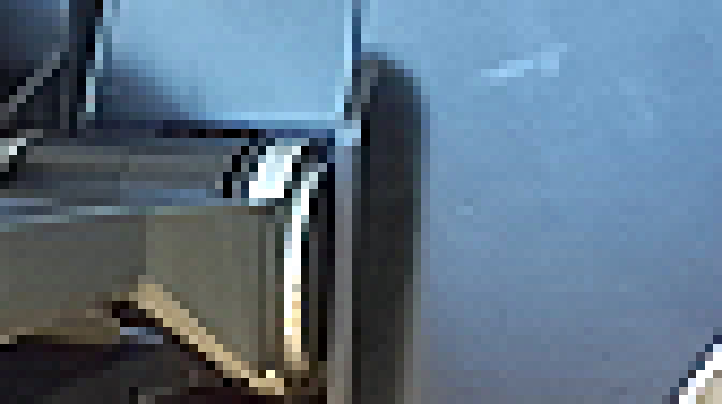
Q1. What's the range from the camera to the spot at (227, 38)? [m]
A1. The distance from the camera to the spot at (227, 38) is 0.472 metres.

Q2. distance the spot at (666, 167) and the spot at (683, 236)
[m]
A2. The Euclidean distance from the spot at (666, 167) to the spot at (683, 236) measures 0.034 metres.

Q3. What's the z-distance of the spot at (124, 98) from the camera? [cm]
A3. The camera sees the spot at (124, 98) at a depth of 49.1 centimetres.

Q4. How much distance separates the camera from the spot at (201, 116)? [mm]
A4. The depth of the spot at (201, 116) is 471 millimetres.

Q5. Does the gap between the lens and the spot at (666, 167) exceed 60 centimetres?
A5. No.

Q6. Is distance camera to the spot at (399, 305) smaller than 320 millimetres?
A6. No.

